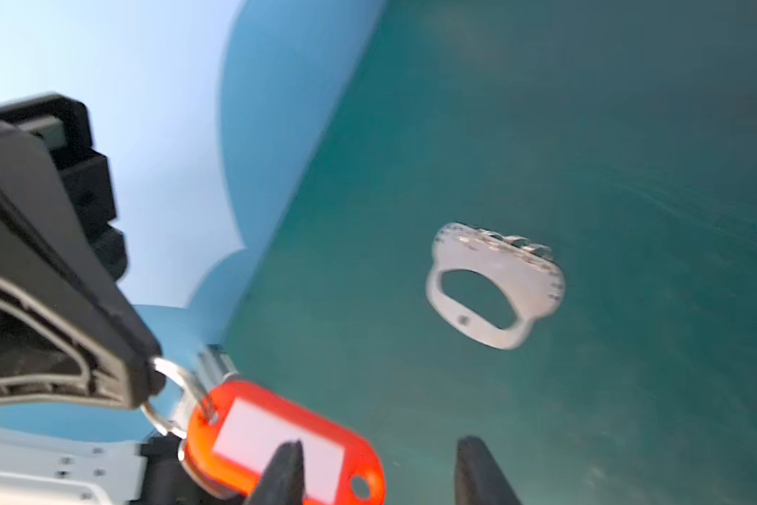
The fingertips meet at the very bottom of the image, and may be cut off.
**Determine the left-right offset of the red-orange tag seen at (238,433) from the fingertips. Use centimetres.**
About 3.2 cm to the left, I think.

